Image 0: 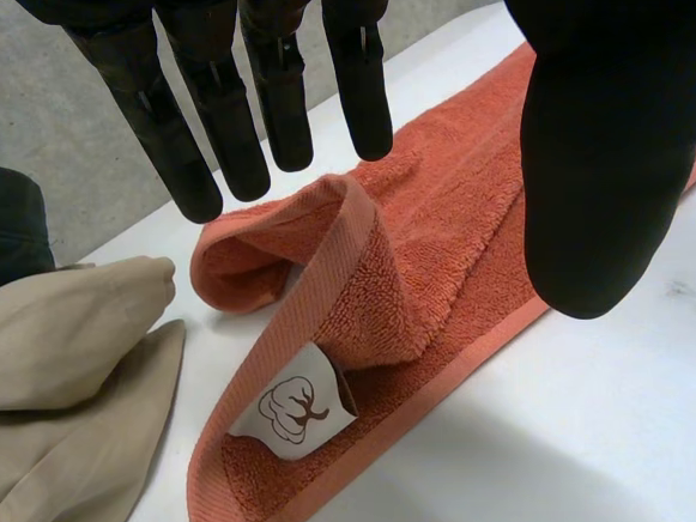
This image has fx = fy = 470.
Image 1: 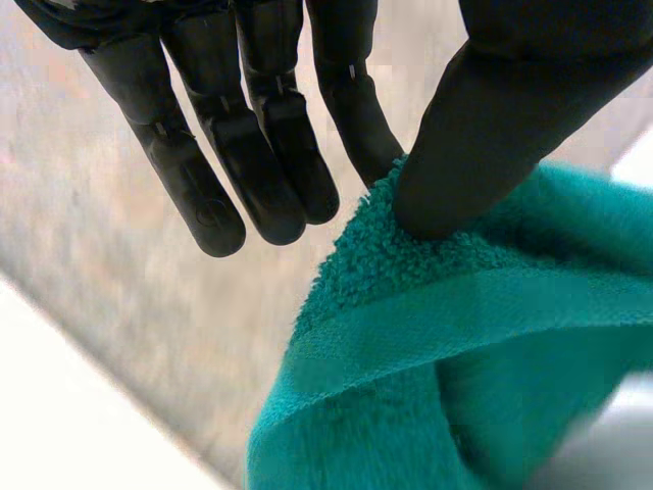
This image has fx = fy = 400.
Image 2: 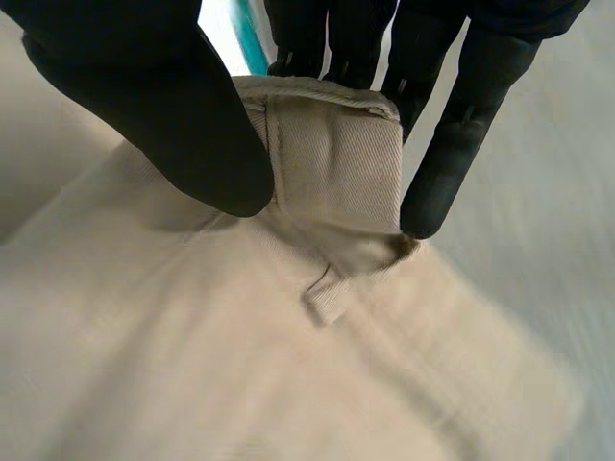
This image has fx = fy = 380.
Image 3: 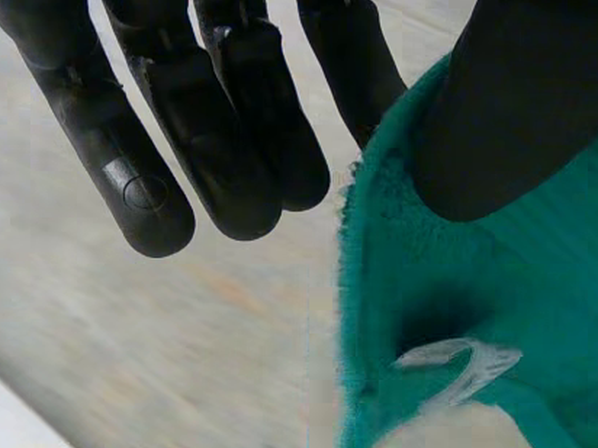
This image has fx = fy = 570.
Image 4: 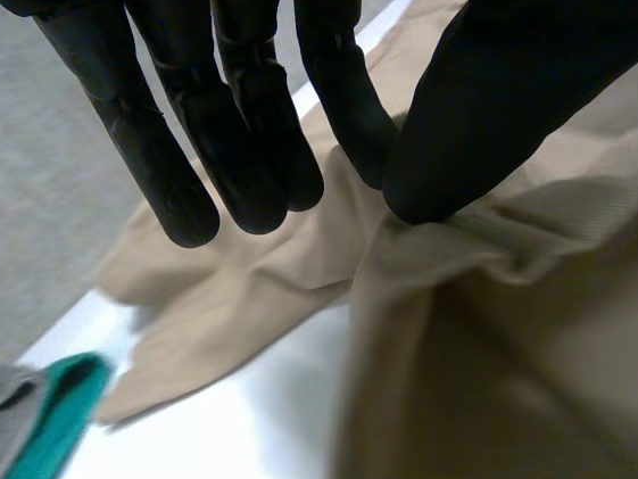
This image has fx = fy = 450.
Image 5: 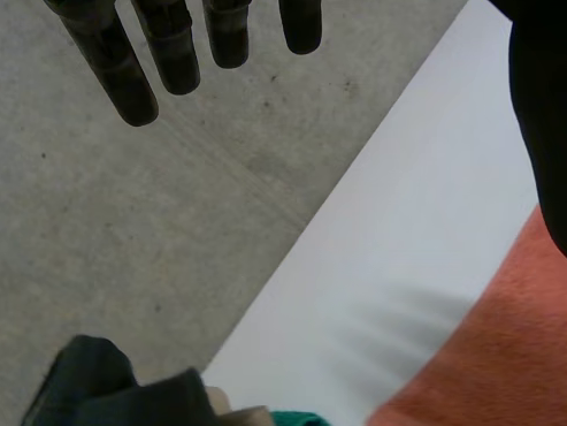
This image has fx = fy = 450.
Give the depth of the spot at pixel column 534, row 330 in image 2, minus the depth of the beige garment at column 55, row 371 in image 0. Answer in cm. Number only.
33.8
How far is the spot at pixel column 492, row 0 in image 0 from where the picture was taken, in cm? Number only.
101.5
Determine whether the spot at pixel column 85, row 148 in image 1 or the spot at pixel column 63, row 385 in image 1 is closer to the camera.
spot at pixel column 63, row 385 in image 1
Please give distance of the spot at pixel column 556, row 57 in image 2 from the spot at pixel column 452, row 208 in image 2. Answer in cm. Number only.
35.7
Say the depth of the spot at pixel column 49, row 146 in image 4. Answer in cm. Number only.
55.9
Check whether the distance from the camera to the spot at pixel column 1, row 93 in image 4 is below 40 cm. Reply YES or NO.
NO
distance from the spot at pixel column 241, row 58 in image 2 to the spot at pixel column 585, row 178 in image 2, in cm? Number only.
56.9
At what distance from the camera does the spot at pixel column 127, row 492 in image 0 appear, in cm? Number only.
21.2
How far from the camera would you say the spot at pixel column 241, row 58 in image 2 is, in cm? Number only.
46.4
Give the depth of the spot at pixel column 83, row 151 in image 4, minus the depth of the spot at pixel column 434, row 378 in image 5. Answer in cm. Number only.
32.4
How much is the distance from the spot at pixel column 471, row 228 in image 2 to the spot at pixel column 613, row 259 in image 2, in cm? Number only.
20.1
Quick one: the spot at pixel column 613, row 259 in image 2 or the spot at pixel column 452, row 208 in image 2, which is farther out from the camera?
spot at pixel column 452, row 208 in image 2
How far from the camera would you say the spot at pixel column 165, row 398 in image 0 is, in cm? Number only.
26.2
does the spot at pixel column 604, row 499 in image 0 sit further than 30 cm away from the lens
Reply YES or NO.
NO
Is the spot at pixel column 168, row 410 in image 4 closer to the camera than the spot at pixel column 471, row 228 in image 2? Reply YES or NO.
YES
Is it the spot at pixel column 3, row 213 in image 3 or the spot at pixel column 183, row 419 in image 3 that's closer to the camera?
spot at pixel column 183, row 419 in image 3
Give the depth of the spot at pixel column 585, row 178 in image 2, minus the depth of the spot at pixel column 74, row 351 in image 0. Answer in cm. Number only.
37.6
